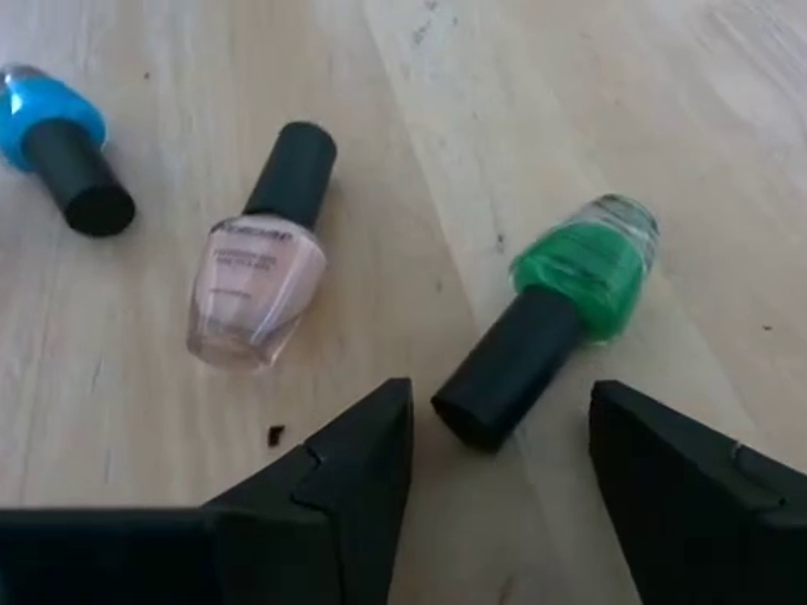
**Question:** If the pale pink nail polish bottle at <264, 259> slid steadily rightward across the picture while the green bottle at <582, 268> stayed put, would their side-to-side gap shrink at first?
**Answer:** yes

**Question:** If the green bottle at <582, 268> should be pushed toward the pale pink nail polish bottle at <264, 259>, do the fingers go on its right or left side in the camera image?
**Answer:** right

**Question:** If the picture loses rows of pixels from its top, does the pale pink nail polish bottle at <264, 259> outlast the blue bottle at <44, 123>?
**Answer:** yes

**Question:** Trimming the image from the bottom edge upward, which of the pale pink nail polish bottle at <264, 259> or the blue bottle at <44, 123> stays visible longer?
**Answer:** the blue bottle

